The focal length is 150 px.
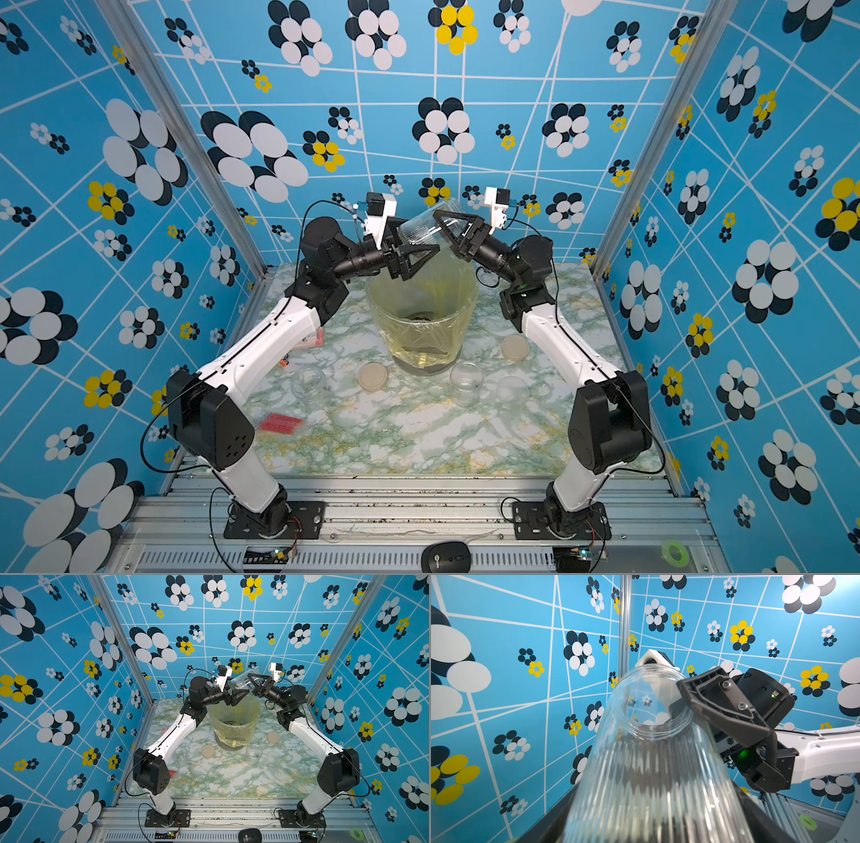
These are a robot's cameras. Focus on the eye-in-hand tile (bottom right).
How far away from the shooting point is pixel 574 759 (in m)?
0.569

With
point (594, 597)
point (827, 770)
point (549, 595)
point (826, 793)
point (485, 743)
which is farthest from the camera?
point (826, 793)

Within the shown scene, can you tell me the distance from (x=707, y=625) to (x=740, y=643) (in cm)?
14.2

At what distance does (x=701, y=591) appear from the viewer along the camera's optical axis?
55.2 cm

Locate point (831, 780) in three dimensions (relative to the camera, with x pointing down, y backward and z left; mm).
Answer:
(279, -557, -663)

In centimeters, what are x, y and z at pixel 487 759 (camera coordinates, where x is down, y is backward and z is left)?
(11.8, -32.2, 35.6)

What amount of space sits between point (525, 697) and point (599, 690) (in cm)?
27.5

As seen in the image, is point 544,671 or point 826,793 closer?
point 544,671

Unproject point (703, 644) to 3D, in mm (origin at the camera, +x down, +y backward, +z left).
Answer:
(-210, -604, -205)

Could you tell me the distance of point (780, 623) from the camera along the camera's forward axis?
1.654 ft

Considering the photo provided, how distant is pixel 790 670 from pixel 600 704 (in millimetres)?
736

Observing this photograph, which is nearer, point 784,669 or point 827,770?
point 827,770

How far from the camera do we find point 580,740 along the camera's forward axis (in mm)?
581

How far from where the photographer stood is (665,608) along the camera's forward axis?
0.611 meters

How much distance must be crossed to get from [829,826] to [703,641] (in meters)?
0.797

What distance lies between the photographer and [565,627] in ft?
1.413

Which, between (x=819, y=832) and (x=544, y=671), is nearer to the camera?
(x=544, y=671)

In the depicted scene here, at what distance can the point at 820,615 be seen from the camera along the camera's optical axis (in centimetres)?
46.4

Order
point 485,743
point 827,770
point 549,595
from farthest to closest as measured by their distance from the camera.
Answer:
point 549,595 → point 485,743 → point 827,770

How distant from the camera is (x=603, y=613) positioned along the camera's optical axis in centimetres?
56.0

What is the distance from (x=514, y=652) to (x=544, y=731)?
0.686 ft

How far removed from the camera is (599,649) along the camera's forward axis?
1.900ft

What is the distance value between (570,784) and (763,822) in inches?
26.70
